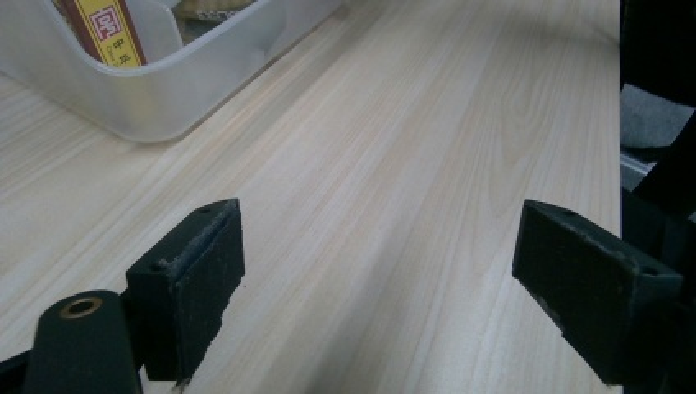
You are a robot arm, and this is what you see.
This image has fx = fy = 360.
Give me the range from the camera to the bin located at (140, 99).
14.5 centimeters
Which is at a greater distance from the camera, point (512, 283) or point (544, 263)?
point (512, 283)
From where this photo was taken, how far away is point (315, 63)?
23.9 centimeters
how far away is point (145, 191) from the camera in this shot
16.4 centimeters
